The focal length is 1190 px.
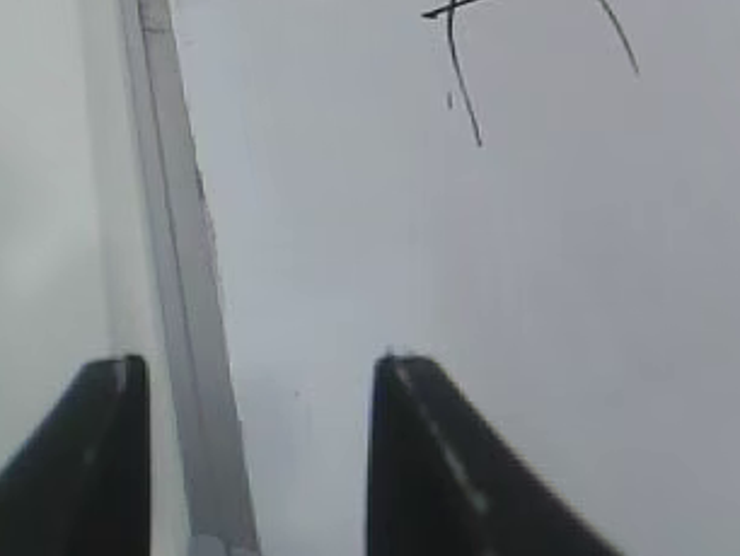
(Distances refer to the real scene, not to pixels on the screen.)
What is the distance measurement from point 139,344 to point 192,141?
0.078 m

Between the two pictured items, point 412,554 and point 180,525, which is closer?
point 412,554

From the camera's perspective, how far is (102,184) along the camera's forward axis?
0.387 meters

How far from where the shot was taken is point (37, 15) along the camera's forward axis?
42.3cm

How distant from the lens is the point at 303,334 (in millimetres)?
364

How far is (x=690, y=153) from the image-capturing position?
0.414m

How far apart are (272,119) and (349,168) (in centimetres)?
3.3

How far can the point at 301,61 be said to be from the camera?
0.422 metres

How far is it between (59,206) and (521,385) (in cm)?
15.5

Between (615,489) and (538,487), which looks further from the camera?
(615,489)

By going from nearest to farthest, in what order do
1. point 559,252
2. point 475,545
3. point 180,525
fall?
1. point 475,545
2. point 180,525
3. point 559,252

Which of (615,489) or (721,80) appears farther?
(721,80)

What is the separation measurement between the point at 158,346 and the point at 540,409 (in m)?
0.113

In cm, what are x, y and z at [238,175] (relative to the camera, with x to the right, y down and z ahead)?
(-4.4, -3.4, 39.3)

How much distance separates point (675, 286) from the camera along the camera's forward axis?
386 millimetres

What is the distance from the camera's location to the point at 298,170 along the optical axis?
0.396 metres

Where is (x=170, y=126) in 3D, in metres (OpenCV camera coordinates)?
(-0.068, -0.051, 0.401)

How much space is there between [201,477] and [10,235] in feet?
0.336

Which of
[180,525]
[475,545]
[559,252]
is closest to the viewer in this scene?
[475,545]

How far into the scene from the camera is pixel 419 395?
109 mm

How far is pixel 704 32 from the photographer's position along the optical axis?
1.459ft

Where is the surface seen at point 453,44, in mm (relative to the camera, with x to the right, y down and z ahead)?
(31, -85, 432)

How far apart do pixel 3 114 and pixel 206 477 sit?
150 mm
